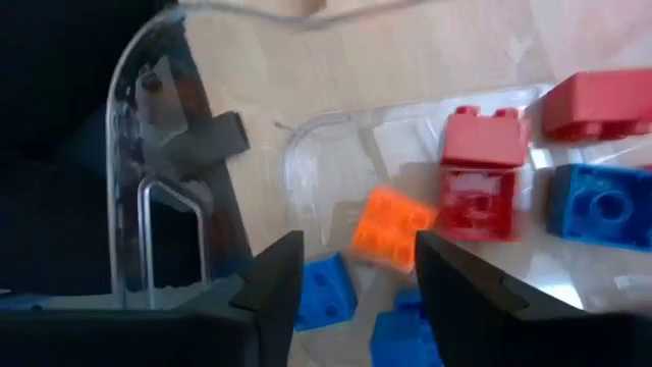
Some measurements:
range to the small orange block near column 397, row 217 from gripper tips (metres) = 0.05
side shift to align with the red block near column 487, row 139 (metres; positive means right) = +0.05
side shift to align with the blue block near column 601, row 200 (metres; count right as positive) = +0.10
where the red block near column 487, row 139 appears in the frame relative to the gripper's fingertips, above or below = above
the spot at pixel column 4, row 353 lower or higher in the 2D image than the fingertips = lower
